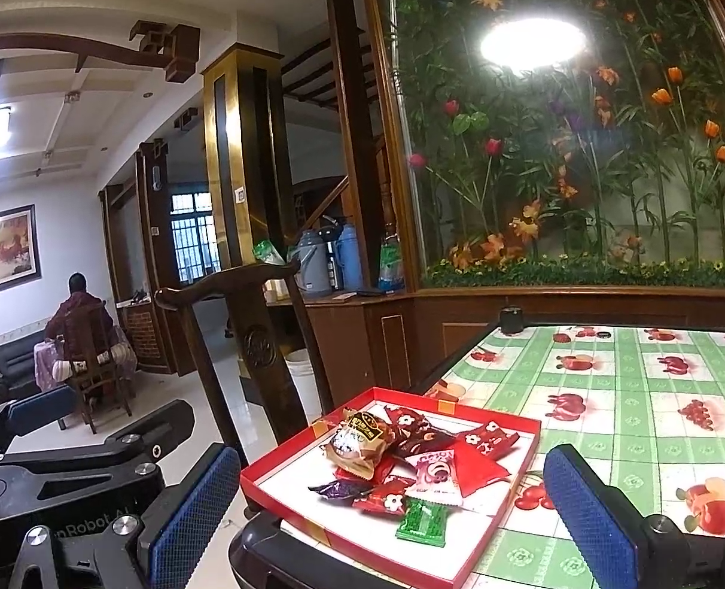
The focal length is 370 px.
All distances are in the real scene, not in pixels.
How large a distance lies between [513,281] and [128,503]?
1656 millimetres

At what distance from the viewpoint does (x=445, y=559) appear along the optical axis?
0.245 metres

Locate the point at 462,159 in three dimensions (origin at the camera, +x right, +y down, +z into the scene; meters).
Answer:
(0.451, -0.638, 1.591)

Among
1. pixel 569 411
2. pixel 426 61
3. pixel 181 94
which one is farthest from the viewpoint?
pixel 181 94

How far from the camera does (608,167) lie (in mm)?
1237

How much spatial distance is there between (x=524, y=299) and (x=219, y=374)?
9.698 ft

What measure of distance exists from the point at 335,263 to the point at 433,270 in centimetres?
57.5

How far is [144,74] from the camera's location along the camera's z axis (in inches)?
96.71

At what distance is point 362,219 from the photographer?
1879 mm

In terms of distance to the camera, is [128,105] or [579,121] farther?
[128,105]

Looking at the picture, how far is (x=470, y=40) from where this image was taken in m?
1.426

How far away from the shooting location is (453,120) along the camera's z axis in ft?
5.139

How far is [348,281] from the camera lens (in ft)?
6.583

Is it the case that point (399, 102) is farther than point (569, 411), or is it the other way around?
point (399, 102)

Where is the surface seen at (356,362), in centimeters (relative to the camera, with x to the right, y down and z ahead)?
(-3.3, 34.2, 184.0)

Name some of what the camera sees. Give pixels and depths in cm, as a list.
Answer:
- table (679,405): 37.1 cm
- shallow red tray (285,457): 41.0 cm
- brown packet (359,435): 36.6 cm

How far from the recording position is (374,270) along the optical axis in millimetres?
1917

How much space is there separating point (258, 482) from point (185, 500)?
347 mm
